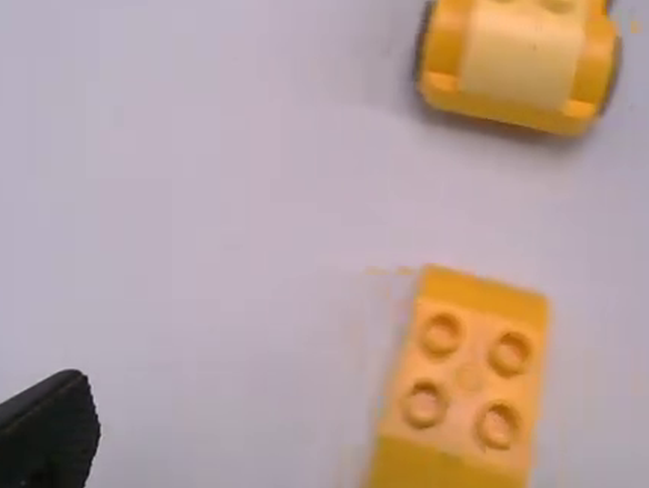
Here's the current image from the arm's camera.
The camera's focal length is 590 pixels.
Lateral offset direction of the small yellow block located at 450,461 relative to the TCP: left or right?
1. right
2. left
1

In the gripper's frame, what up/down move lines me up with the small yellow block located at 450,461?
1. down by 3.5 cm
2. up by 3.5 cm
1

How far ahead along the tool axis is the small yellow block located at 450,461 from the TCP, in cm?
1.6 cm.

